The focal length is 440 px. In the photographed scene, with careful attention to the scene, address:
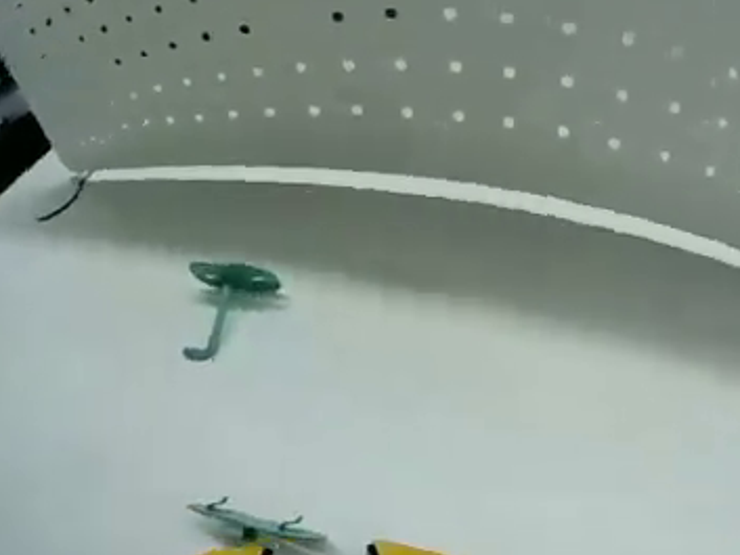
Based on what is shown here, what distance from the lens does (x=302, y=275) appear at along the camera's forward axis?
0.209 meters

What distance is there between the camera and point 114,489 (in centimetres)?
13.8

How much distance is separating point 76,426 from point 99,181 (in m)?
0.252

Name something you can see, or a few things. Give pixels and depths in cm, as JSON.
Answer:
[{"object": "table", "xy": [648, 451], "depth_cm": 12.9}, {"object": "pegboard", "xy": [525, 32], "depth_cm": 16.1}]

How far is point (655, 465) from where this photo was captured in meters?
0.125

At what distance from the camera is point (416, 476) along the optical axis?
0.446 ft

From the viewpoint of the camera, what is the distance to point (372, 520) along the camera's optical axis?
126mm

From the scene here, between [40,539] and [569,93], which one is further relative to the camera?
[569,93]

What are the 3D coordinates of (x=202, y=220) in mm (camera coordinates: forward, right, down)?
(254, -100, -36)

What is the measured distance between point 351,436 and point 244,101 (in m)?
0.192

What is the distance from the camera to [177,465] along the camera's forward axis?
0.474ft

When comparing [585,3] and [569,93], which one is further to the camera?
[569,93]

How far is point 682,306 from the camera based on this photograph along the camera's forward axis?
171 millimetres

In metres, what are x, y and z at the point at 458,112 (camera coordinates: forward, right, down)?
(0.201, 0.043, -0.080)

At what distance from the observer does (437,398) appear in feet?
0.510

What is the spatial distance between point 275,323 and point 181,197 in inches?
5.72

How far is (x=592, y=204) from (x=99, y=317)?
0.267 m

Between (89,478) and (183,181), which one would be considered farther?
(183,181)
